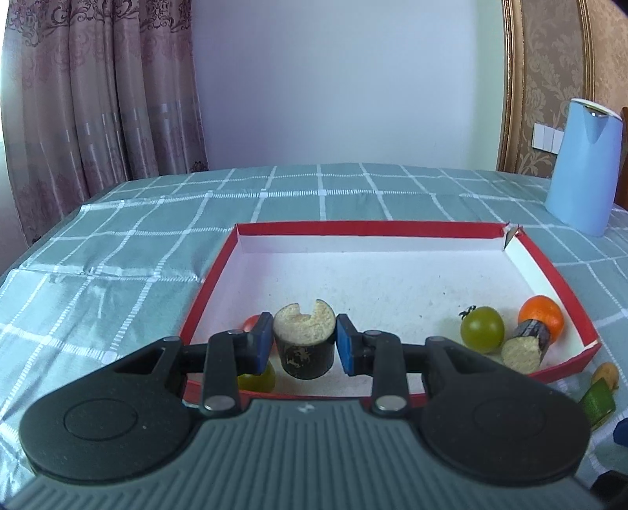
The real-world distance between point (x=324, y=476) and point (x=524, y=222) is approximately 47.6 cm.
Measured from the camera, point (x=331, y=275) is 27.2 cm away.
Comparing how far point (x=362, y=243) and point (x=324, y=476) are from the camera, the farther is point (x=362, y=243).
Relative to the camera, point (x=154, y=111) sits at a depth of 95.0 cm.
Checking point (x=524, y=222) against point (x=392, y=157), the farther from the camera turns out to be point (x=392, y=157).
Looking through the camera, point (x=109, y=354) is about 18.9 cm away.
